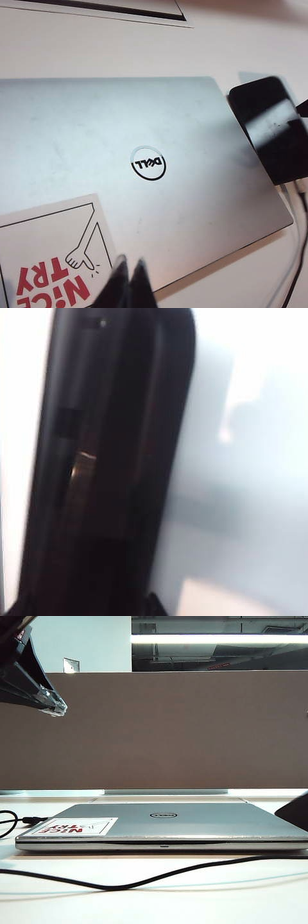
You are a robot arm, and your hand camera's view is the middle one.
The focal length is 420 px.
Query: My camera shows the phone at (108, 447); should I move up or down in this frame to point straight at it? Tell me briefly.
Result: The answer is up.
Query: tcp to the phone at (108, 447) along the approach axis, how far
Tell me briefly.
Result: Roughly 4.1 centimeters ahead of the tips.
